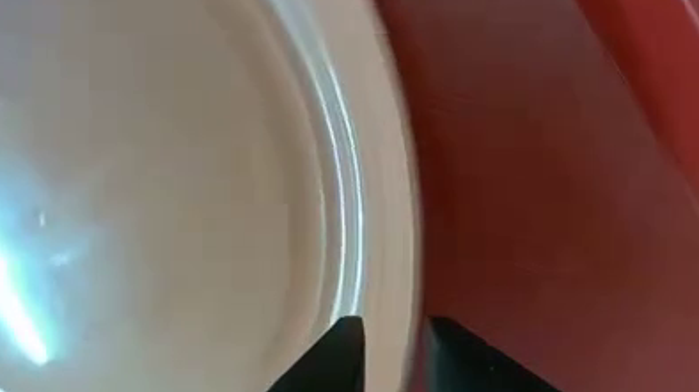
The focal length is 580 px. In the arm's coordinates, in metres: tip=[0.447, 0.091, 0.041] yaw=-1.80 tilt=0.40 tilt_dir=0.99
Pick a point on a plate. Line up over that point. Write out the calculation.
Plate: at (98, 180)
Going straight down, the gripper lands at: (456, 277)
Error right in the image ≈ -0.113 m
Error up in the image ≈ 0.024 m
Image right, in the arm's axes = (cos(yaw), sin(yaw)) = (cos(-1.80), sin(-1.80)) = (-0.227, -0.974)
Image up, in the arm's axes = (-sin(yaw), cos(yaw)) = (0.974, -0.227)
Move = error right * image right + error up * image up = -0.113 * (-0.227, -0.974) + 0.024 * (0.974, -0.227) = (0.049, 0.105) m
New position = tip + move = (0.447, 0.091) + (0.049, 0.105) = (0.496, 0.196) m
Length of the move = sqrt(0.049^2 + 0.105^2) = 0.116 m
Lined up already (within 0.02 m)? 0.116 >= 0.02, so no
